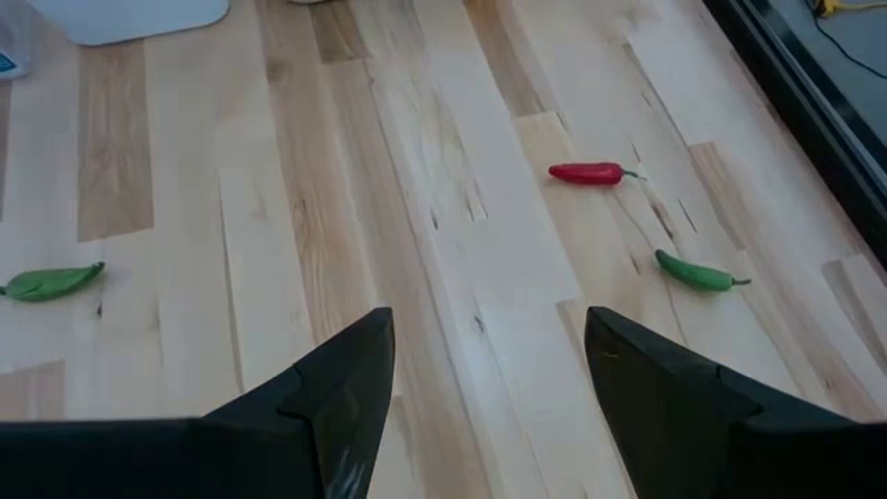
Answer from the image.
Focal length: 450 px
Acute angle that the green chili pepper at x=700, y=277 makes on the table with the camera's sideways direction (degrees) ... 23°
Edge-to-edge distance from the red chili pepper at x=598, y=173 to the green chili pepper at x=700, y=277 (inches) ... 2 inches
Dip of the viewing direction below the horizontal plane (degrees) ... 67°
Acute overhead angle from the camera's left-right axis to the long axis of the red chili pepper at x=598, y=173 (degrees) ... 1°
